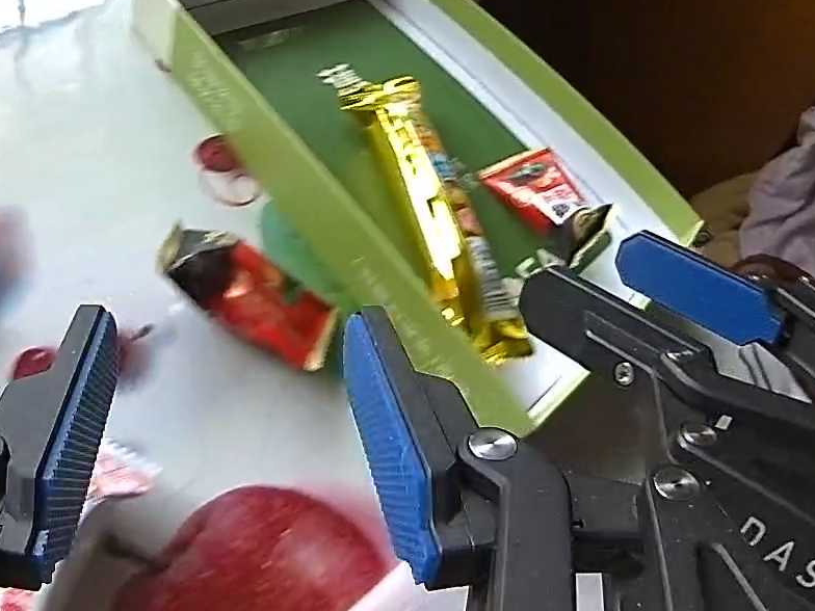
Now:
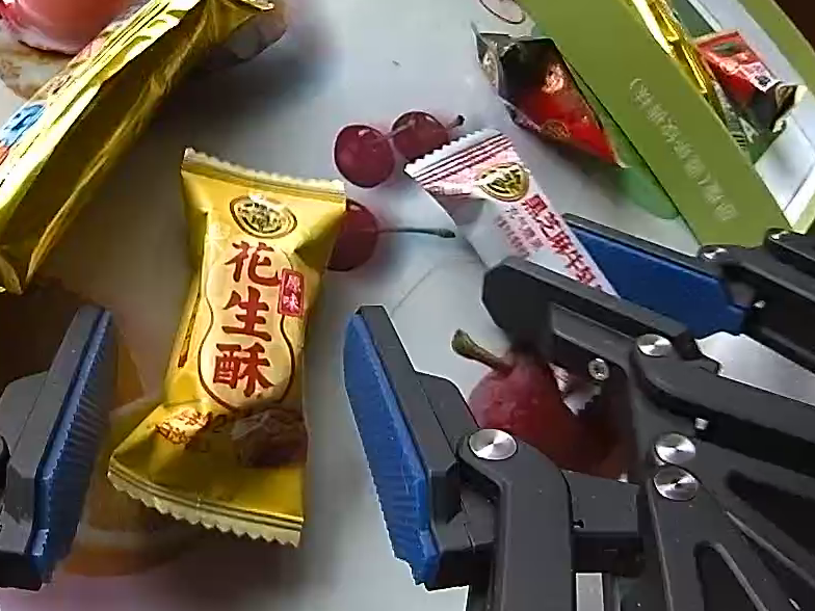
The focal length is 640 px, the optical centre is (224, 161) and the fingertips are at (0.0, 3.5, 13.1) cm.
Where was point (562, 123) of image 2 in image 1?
[250, 326]
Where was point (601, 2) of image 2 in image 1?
[316, 184]
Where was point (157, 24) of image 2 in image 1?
out of view
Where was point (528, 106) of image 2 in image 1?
[221, 309]
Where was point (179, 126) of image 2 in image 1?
out of view
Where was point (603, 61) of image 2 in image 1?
[329, 239]
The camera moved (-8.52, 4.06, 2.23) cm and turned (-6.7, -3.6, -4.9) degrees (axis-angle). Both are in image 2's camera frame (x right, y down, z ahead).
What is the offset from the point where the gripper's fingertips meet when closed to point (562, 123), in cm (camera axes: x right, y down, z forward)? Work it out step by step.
Match in image 1: (250, 326)
Lens distortion: too large to triangulate
Estimated depth ≈ 17.3 cm
Right of the camera ≈ 10.2 cm
Down from the camera ≈ -1.2 cm
Offset = (right, down, depth) − fingertips = (10.2, -1.2, 17.3) − (0.0, 3.5, 13.1) = (10.2, -4.7, 4.2) cm
Between the fingers? no
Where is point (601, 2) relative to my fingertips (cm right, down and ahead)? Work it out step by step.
Match in image 1: (316, 184)
Lens distortion: too large to triangulate
Estimated depth ≈ 18.8 cm
Right of the camera ≈ 13.0 cm
Down from the camera ≈ -5.5 cm
Offset = (right, down, depth) − fingertips = (13.0, -5.5, 18.8) − (0.0, 3.5, 13.1) = (13.0, -9.0, 5.7) cm
Between the fingers? no
